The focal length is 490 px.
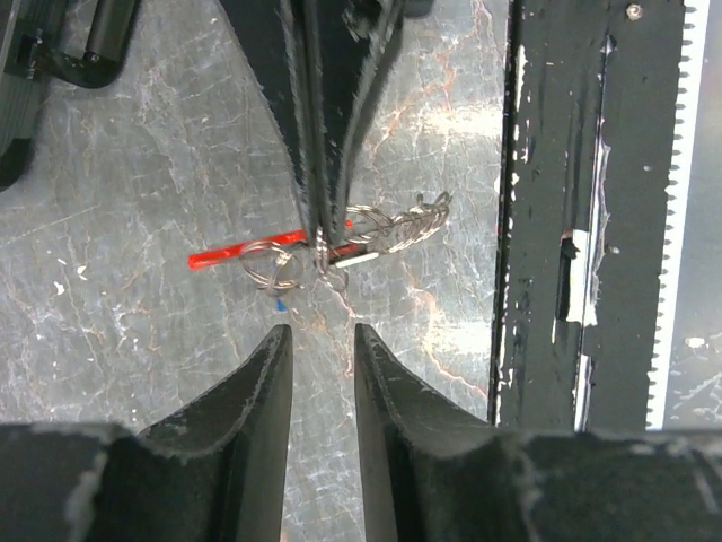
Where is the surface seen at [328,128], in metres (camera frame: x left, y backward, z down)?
(0.009, -0.134, -0.039)

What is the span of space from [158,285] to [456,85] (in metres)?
0.277

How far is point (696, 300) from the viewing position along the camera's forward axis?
381 millimetres

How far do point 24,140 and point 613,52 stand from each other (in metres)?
0.434

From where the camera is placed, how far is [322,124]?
13.4 centimetres

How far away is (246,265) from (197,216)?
5.6cm

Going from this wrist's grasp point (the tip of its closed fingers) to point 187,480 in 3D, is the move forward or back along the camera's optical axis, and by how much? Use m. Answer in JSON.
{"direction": "back", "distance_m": 0.103}

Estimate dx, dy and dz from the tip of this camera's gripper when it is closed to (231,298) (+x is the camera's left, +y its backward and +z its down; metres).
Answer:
(0.091, -0.235, 0.003)

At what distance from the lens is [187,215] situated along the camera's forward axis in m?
0.376

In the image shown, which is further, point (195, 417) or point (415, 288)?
point (415, 288)

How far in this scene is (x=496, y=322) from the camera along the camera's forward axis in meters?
0.387

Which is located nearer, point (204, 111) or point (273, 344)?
point (273, 344)

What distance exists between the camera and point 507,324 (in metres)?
0.386

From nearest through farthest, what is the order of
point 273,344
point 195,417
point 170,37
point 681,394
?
point 195,417 → point 273,344 → point 170,37 → point 681,394

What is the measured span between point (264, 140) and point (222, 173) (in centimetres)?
4.1

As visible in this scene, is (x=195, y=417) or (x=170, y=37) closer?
(x=195, y=417)

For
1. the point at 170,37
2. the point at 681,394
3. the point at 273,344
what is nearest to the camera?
the point at 273,344

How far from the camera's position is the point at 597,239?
1.234 feet

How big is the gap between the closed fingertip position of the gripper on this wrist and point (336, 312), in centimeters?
23.7

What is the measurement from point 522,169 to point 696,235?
13.6 cm

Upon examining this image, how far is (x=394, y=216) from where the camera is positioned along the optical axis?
373 mm

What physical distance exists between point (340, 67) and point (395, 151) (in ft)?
0.832

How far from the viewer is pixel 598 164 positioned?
37.0cm

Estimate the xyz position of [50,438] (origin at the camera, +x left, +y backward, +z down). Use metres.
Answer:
(0.021, -0.032, 0.012)

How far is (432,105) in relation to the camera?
0.367 metres

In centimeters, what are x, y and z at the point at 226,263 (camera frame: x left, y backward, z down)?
(10.7, -37.9, -0.6)

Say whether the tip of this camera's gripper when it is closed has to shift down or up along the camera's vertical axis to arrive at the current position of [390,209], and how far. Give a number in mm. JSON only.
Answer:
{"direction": "up", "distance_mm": 66}
